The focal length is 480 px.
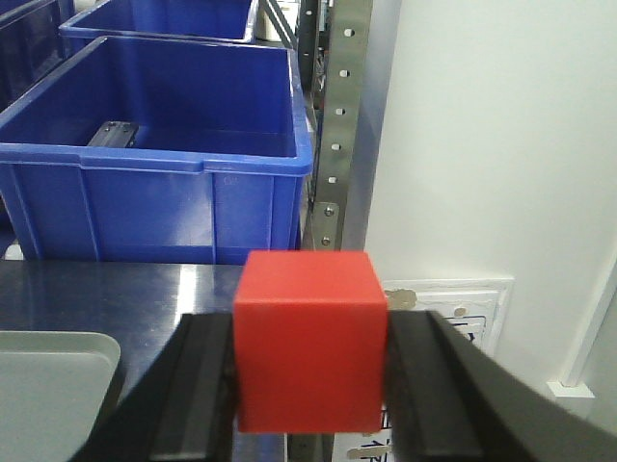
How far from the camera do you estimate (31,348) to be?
0.408 metres

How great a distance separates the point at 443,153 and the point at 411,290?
0.258 meters

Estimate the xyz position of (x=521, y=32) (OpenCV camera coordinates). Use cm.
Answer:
(31.0, -26.9, 69.8)

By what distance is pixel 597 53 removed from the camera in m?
0.723

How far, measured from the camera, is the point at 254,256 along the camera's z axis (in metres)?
0.127

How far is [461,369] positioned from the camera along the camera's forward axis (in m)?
0.087

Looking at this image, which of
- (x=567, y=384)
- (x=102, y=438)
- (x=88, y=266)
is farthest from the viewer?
(x=567, y=384)

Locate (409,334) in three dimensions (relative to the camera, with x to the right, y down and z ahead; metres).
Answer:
(0.022, 0.026, 0.106)

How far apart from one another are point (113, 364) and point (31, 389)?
0.197 ft

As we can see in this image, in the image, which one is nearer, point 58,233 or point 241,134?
point 58,233

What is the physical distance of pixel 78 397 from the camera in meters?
0.370

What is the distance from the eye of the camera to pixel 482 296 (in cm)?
89.6

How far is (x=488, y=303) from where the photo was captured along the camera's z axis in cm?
90.4

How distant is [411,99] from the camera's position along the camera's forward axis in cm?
72.9

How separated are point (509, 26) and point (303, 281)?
71.2cm

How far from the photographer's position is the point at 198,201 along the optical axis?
20.81 inches

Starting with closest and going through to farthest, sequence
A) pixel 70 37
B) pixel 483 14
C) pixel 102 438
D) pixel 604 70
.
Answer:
pixel 102 438 → pixel 483 14 → pixel 604 70 → pixel 70 37

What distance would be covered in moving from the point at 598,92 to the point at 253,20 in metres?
0.703

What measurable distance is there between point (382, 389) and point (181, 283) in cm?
44.3

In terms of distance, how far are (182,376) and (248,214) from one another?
0.456 meters

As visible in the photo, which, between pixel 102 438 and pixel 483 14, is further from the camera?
pixel 483 14

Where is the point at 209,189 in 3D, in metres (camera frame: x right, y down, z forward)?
(-0.106, -0.030, 0.519)

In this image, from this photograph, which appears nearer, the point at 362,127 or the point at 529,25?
the point at 529,25
